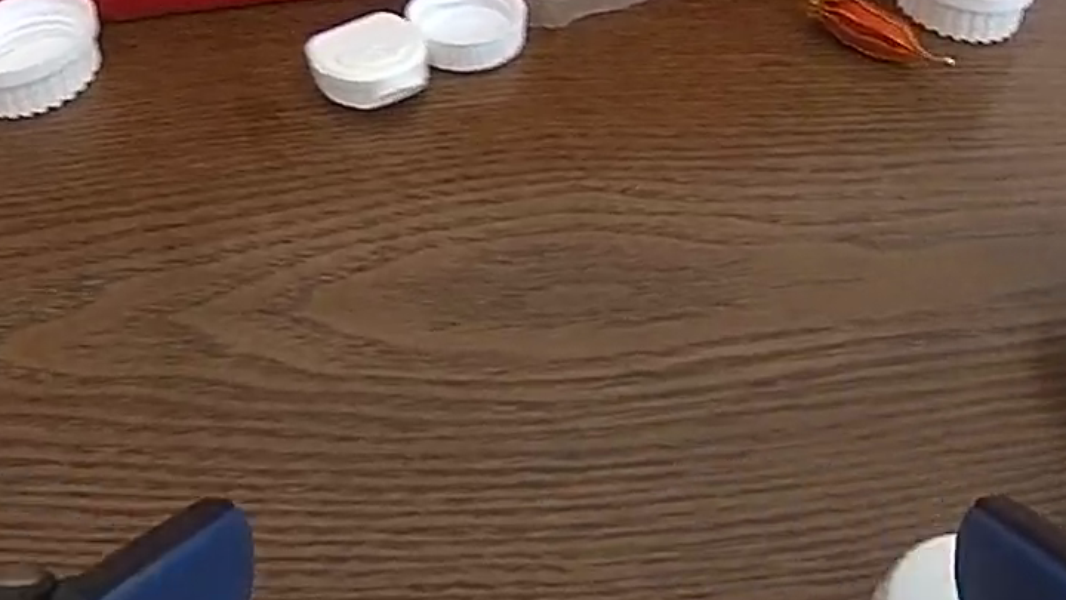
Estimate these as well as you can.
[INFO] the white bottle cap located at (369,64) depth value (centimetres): 25
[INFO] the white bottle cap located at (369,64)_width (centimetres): 3
